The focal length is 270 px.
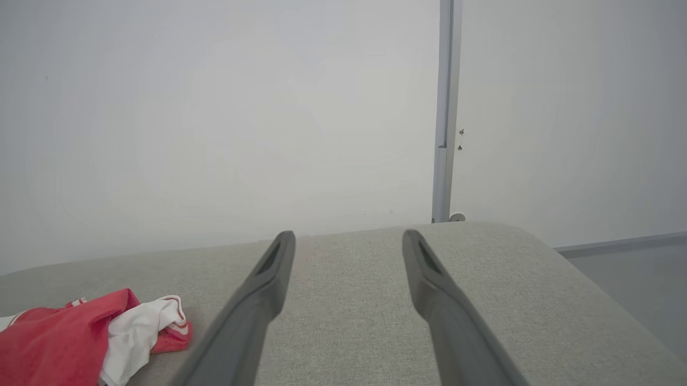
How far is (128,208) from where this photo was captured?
0.603m

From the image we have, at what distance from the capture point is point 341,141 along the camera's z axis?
0.586 metres

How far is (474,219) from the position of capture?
74.2 centimetres

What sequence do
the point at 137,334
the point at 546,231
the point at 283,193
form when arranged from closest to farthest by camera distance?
1. the point at 137,334
2. the point at 283,193
3. the point at 546,231

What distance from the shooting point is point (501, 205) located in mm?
734

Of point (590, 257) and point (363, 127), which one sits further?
point (590, 257)

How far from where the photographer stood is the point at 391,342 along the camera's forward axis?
27.3 centimetres

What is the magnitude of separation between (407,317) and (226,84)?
1.703ft

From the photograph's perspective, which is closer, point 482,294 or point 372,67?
point 482,294

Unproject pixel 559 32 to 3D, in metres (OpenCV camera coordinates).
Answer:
(0.493, -0.363, 0.580)

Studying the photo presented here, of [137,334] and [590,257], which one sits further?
[590,257]

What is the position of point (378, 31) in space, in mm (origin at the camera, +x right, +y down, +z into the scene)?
(71, -312, 512)

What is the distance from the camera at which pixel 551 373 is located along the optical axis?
233 millimetres

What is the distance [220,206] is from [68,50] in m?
0.411

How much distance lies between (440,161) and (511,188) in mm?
247

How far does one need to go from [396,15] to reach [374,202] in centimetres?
39.2

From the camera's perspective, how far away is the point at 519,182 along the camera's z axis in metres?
0.713

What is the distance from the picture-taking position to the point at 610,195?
752mm

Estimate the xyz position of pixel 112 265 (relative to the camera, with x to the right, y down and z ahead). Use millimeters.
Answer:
(-417, 133, 475)

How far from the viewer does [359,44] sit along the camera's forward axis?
20.41 inches

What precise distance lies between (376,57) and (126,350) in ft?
1.879

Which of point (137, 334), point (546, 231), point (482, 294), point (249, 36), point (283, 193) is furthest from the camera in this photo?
point (546, 231)

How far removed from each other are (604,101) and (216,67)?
3.010 feet
